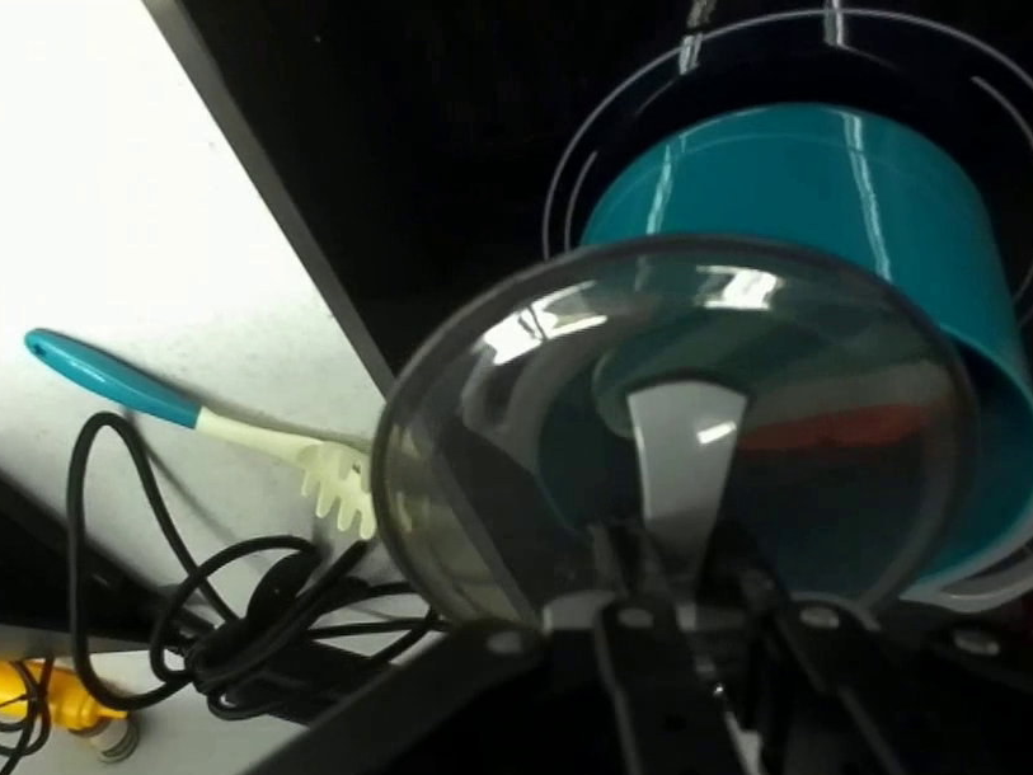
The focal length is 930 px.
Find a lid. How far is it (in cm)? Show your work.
Position in the image: (743, 319)
Edge pixels: (377, 437), (976, 413)
Apparent size = sqrt((976 - 377)**2 + (437 - 413)**2) = 599 px
Real size ~ 10.5 cm
Distance = focal length * real size / apparent size = 930 * 10.5 / 599 = 16.3 cm
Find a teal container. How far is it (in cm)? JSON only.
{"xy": [817, 175], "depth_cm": 20.6}
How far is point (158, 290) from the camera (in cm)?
33.3
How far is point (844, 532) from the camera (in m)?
0.18
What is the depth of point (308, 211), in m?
0.28
